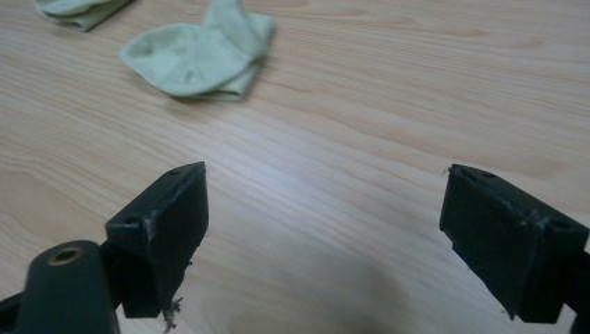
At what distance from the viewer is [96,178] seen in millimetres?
164

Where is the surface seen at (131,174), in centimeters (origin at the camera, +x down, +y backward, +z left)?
(0.4, -16.4, 8.8)

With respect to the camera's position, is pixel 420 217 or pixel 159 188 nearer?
pixel 159 188

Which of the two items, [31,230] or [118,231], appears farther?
[31,230]

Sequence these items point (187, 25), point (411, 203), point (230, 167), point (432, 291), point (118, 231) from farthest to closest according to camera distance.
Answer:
point (187, 25)
point (230, 167)
point (411, 203)
point (432, 291)
point (118, 231)

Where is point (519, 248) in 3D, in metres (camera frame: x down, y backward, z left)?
(0.018, -0.067, -0.050)

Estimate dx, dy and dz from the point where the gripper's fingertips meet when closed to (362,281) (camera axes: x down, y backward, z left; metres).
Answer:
(0.038, -0.010, -0.019)

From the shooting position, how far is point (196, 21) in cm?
24.3

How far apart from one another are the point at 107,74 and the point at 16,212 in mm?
109

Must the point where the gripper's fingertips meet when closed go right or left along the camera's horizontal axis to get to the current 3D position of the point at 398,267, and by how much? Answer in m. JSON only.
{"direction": "right", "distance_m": 0.034}

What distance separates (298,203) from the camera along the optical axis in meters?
0.14

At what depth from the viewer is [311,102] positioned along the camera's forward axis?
18.0 centimetres

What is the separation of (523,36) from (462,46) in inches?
1.61

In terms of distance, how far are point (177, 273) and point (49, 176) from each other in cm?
14.5

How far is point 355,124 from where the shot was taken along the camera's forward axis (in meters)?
0.17

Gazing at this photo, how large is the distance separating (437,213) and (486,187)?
6.2 centimetres

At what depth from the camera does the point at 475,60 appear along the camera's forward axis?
0.19 metres

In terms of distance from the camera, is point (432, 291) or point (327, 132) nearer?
point (432, 291)

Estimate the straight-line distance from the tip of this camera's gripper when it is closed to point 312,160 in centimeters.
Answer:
4.6

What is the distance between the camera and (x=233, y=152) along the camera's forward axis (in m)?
0.17

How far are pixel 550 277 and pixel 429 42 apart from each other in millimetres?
179

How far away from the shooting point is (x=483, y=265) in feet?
0.25

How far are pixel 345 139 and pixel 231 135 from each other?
0.06 metres

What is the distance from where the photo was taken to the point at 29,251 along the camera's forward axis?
0.14 m

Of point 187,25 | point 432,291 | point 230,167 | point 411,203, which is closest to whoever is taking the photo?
point 432,291

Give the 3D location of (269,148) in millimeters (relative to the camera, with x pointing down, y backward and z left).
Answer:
(-11, -164, 13)

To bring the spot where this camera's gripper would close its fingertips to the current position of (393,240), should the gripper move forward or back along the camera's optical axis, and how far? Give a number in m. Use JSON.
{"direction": "forward", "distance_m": 0.019}
